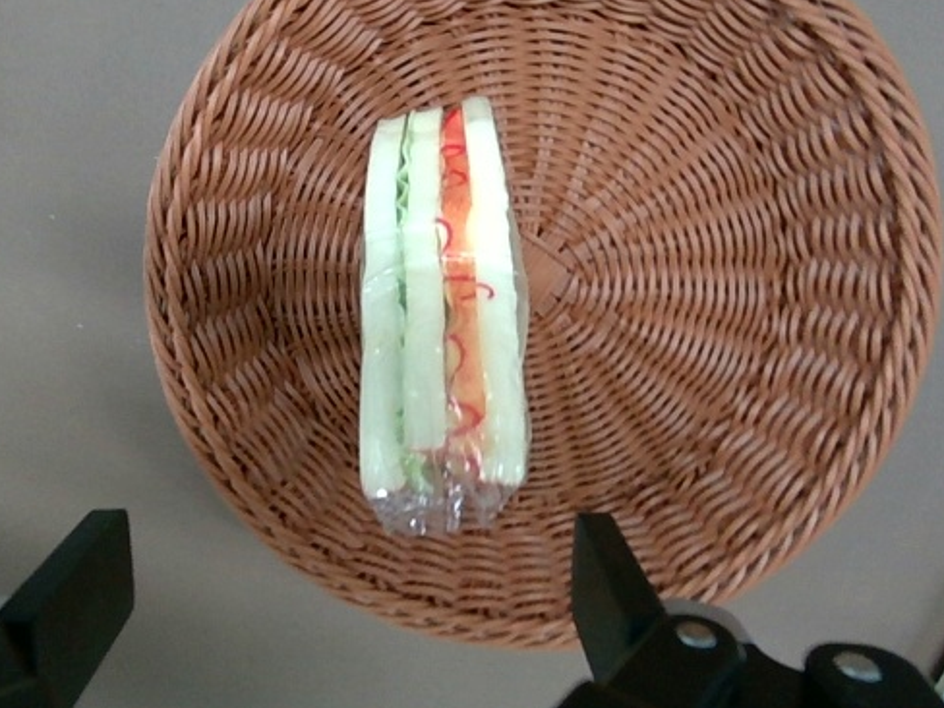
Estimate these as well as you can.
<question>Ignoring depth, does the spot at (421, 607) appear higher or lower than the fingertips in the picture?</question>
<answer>Lower</answer>
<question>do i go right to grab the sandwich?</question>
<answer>Yes</answer>
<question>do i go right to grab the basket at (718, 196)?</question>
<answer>Yes</answer>
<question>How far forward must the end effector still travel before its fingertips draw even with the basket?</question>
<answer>0.158 m</answer>
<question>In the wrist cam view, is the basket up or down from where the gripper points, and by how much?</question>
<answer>Up by 0.063 m</answer>
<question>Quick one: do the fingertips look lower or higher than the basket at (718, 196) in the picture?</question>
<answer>Lower</answer>
